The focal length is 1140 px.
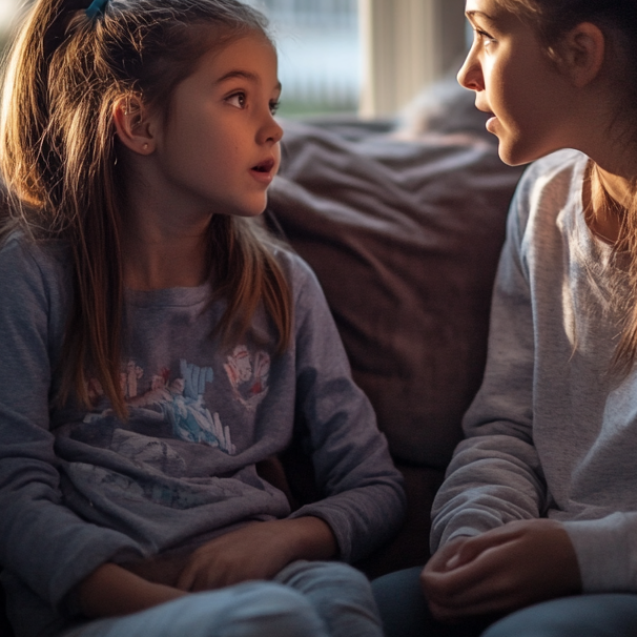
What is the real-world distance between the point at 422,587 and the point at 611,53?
0.58 metres

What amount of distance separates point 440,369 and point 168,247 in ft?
1.20

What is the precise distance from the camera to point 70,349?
1.21m

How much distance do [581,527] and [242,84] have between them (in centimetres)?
59

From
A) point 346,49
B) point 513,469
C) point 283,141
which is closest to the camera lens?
point 513,469

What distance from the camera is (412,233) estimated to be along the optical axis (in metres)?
1.47

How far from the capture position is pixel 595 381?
1221 mm

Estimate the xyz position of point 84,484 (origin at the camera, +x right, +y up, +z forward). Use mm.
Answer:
(-234, -166, 1176)

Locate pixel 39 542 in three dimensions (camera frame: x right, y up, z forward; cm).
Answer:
(-26, -21, 111)

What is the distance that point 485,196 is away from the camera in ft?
4.95

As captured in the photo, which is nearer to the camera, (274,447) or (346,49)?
(274,447)

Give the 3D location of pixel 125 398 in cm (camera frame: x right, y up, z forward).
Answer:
(-20, -8, 123)

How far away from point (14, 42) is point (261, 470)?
1.90 ft

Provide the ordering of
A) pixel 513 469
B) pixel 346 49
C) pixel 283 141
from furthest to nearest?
pixel 346 49 → pixel 283 141 → pixel 513 469

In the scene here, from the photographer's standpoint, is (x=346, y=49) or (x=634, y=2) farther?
(x=346, y=49)

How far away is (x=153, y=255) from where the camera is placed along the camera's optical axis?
1.31 m

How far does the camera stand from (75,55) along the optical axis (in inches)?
50.8

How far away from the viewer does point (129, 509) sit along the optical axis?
3.84 feet

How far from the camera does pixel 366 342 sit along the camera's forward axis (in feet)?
4.68

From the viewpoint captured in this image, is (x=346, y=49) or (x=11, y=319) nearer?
(x=11, y=319)

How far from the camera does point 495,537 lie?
1.08m

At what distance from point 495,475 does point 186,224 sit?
0.45m

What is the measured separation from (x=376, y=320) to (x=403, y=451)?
0.17m
